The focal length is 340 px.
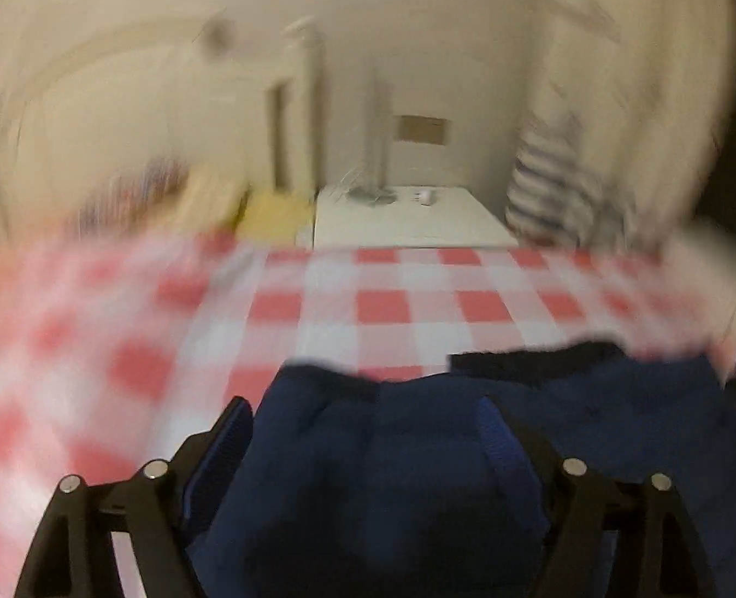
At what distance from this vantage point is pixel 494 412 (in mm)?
99

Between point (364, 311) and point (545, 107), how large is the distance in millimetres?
802

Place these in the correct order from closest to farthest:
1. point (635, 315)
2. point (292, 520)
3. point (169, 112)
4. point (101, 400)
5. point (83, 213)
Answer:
1. point (292, 520)
2. point (101, 400)
3. point (635, 315)
4. point (83, 213)
5. point (169, 112)

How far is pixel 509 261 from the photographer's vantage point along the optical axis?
42.5 cm

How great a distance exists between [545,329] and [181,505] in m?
0.348

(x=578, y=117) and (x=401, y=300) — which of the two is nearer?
(x=401, y=300)

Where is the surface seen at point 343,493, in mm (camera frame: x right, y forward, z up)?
(-12, 149, -97)

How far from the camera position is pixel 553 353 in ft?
0.871

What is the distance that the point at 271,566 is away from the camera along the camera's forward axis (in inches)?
4.26

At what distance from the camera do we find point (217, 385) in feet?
0.813

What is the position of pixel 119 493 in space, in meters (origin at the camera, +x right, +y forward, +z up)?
(-0.064, 0.058, -0.049)

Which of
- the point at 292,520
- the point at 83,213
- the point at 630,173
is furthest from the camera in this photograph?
the point at 83,213

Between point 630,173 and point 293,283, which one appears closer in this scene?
point 293,283

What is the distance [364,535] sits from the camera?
129mm

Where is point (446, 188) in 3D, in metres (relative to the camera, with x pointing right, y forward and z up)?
(0.261, 1.060, 0.367)

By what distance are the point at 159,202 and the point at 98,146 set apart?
0.480 m

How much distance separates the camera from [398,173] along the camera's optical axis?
1.049m

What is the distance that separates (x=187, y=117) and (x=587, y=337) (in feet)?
3.580

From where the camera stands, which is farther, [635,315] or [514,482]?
[635,315]

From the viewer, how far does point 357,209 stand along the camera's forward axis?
900 millimetres

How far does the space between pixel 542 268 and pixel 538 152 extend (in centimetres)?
55.0

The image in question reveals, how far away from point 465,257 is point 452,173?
0.759 m

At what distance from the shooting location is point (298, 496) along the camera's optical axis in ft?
0.467
